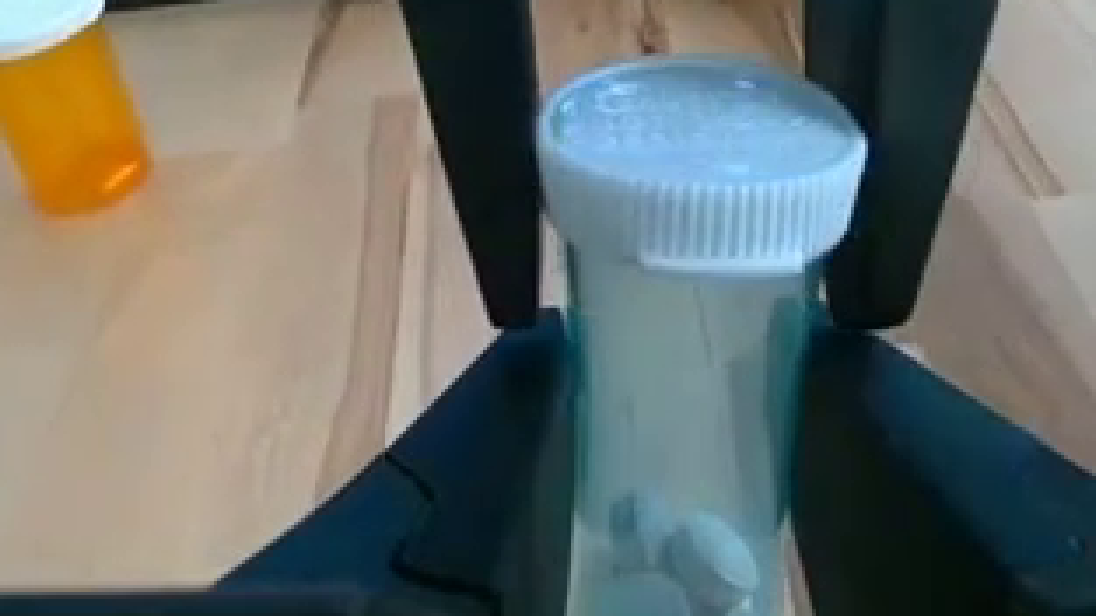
The true width of the white cap at pixel (698,145) is 25mm.
